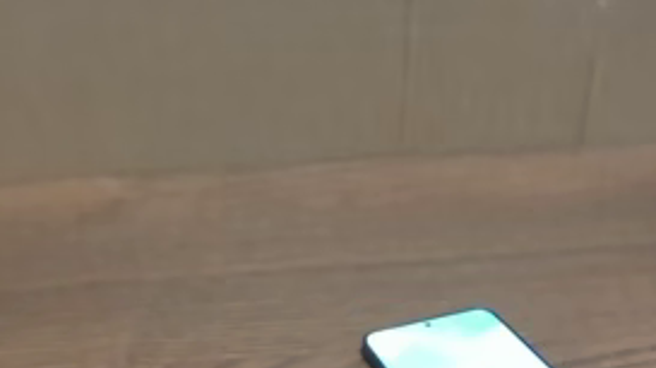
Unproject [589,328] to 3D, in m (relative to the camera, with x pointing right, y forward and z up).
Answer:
(0.137, 0.426, -0.077)

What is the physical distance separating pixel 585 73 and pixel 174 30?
31.6cm

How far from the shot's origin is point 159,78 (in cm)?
58.3

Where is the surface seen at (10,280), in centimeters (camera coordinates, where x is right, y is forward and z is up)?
(-19.5, 45.7, -5.8)

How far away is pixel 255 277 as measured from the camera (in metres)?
0.466

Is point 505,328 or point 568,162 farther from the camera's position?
point 568,162

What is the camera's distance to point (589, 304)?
44.6cm

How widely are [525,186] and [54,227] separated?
33.7 centimetres

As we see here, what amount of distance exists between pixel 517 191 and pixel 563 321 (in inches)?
6.46

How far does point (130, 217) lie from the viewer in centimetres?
53.8

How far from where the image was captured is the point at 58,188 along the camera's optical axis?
579mm

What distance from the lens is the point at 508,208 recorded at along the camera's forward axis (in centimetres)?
55.5

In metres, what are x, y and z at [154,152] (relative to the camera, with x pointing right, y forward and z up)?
(-0.136, 0.603, 0.024)

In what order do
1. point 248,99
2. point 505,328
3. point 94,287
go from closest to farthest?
point 505,328 < point 94,287 < point 248,99

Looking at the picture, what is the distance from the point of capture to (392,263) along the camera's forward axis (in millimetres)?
484

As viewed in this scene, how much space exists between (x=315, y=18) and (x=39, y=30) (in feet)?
0.657

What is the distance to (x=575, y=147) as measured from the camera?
2.152 feet

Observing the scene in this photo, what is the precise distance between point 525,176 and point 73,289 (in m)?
0.338

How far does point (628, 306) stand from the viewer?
0.447 metres

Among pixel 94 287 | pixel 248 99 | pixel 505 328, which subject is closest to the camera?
pixel 505 328

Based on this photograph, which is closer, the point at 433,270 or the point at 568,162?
the point at 433,270

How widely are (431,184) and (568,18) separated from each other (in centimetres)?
16.2
